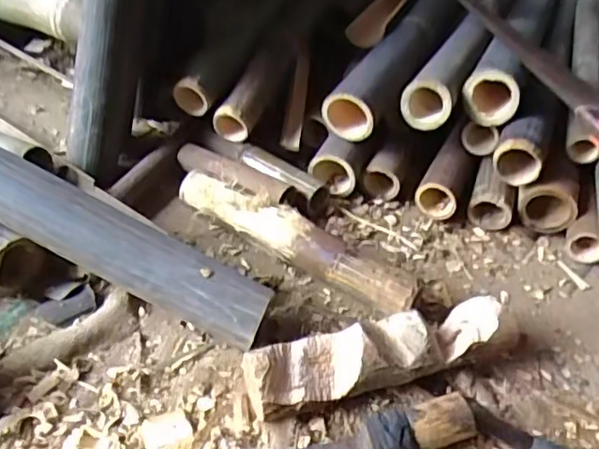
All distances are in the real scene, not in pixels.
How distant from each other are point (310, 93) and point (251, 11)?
0.597ft

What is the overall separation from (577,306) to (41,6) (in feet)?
2.679

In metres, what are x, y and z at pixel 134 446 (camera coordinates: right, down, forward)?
(-0.155, 0.209, 0.553)

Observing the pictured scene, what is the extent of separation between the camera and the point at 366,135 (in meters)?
0.855

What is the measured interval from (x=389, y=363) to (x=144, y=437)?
24.9 cm

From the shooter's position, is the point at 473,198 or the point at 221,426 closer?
the point at 221,426

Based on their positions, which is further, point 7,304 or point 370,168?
point 370,168

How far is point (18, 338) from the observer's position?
63.4 cm

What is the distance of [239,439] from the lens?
56.9 cm

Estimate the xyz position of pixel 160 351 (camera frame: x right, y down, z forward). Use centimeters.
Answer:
(-15.1, 13.9, 64.2)

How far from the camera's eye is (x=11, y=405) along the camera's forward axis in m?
0.572

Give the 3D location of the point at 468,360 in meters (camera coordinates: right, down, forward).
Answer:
(0.179, 0.144, 0.626)

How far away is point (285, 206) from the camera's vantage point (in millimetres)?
765

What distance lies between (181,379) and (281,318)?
0.132 meters

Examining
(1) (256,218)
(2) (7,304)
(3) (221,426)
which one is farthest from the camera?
(1) (256,218)

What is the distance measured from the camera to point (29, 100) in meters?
1.026

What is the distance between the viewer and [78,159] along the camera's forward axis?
0.839 meters

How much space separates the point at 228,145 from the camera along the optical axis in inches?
35.47

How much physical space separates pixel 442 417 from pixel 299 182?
38.9 cm

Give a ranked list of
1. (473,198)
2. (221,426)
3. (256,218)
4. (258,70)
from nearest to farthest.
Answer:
1. (221,426)
2. (256,218)
3. (473,198)
4. (258,70)

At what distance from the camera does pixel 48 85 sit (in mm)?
1093

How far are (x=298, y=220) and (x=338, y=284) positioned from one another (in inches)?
3.76
